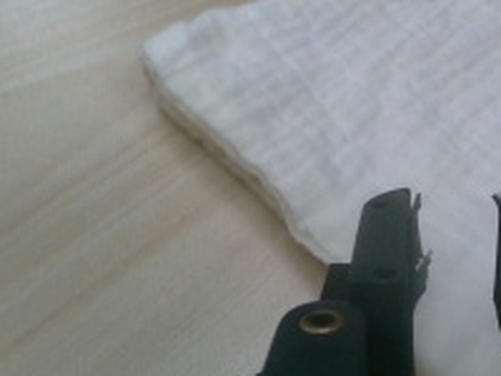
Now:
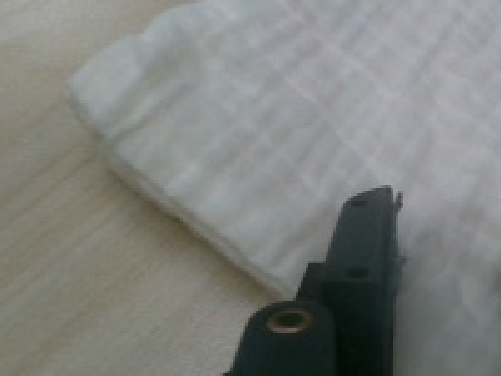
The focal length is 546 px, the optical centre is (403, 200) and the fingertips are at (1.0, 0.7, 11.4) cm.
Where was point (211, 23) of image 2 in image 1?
[238, 19]
